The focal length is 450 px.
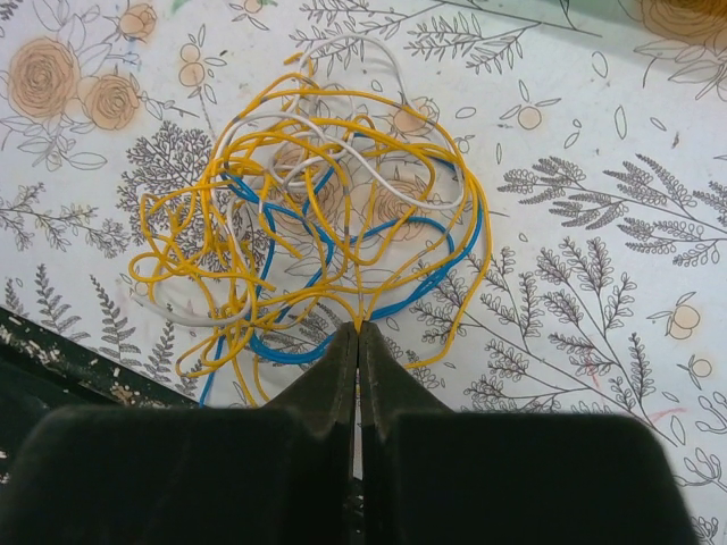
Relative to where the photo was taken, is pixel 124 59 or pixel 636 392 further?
pixel 124 59

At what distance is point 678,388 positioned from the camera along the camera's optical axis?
17.2cm

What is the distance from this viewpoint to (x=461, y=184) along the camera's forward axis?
18.4 centimetres

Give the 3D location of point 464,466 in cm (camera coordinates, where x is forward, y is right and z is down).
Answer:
(3.2, 0.7, 1.4)

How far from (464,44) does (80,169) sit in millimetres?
187

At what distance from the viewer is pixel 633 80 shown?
0.571ft

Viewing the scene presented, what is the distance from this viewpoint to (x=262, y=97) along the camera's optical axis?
0.644ft

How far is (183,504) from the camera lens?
30 mm

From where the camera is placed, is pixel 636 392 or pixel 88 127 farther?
pixel 88 127

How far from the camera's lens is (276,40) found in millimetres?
197

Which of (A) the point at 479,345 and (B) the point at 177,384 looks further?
(B) the point at 177,384

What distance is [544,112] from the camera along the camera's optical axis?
7.06 inches

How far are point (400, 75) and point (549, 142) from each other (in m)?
0.068

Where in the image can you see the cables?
(307, 216)

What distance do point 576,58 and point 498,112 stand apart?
0.121 feet

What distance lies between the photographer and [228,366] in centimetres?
20.2

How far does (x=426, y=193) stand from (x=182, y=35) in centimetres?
13.6

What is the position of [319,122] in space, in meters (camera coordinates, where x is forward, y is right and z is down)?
(0.184, -0.018, -0.064)
